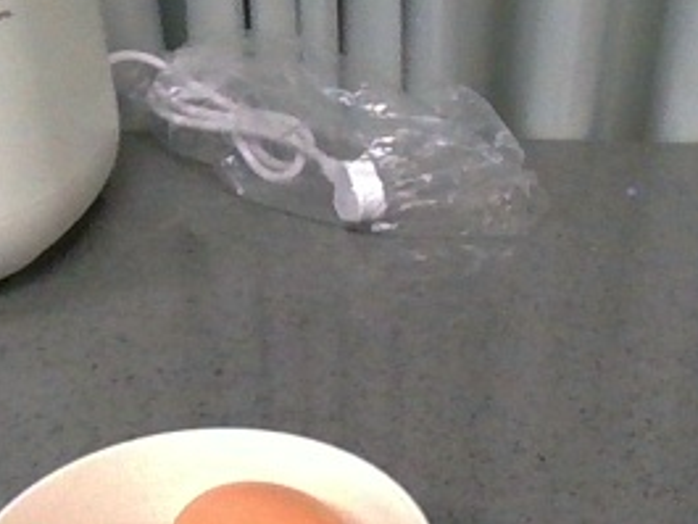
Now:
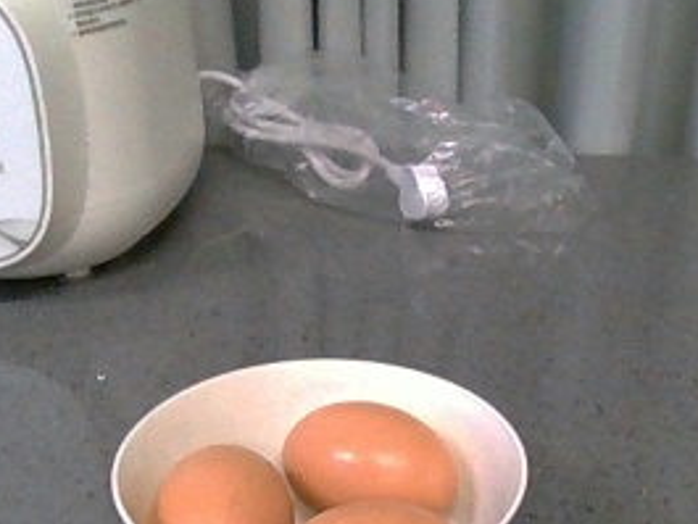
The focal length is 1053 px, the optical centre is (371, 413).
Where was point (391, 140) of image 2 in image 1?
[326, 131]
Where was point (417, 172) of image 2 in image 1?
[352, 170]
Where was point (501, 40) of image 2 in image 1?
[449, 16]
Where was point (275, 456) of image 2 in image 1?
out of view
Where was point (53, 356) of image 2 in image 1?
out of view
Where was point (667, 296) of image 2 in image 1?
[621, 313]
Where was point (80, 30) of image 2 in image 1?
out of view
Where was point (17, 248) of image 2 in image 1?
out of view
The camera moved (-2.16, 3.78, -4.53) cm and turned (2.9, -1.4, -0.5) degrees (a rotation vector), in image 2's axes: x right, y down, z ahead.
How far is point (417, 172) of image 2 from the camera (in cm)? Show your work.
In image 1: (352, 170)
Lens distortion: small
Corrected for the turn = (352, 170) rotated by (-2.9, 1.4, 0.5) degrees = (380, 226)
Disparity in y = 226 - 172 = 54 px
Pixels from centre = 226 - 413 = -187 px
Depth = (focal length * move down - pixels from centre * move ahead) / disparity = (1053 * 3.78 - (-187) * (-4.53)) / 54 = (3980.34 - 847.11) / 54 = 3133.23 / 54 = 58.0 cm
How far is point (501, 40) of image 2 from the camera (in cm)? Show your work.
In image 1: (449, 16)
Lens distortion: small
Corrected for the turn = (449, 16) rotated by (-2.9, 1.4, 0.5) degrees = (477, 76)
Disparity in y = 76 - 40 = 36 px
Pixels from centre = 76 - 413 = -337 px
Depth = (focal length * move down - pixels from centre * move ahead) / disparity = (1053 * 3.78 - (-337) * (-4.53)) / 36 = (3980.34 - 1526.61) / 36 = 2453.73 / 36 = 68.2 cm
